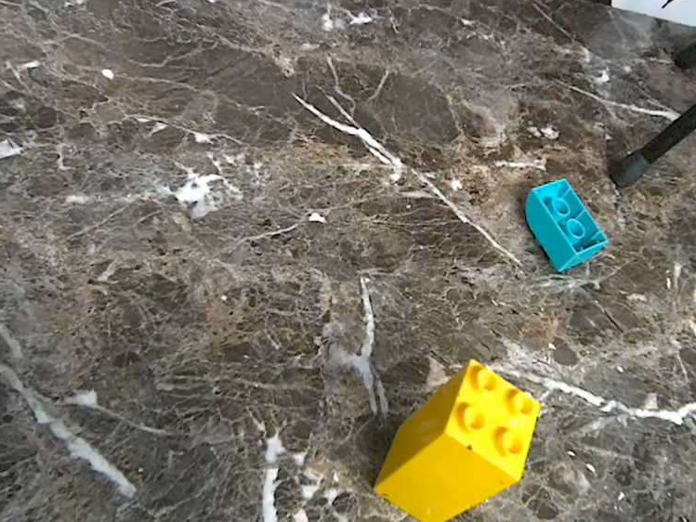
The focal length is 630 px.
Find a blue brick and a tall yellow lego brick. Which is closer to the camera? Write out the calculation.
Blue brick: pixel (565, 228), depth ≈ 38.4 cm
Tall yellow lego brick: pixel (459, 450), depth ≈ 22.2 cm
Compare the depths: 22.2 < 38.4
Closer: tall yellow lego brick
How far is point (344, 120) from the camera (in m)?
0.39
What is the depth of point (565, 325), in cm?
37.0
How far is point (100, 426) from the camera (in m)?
0.25
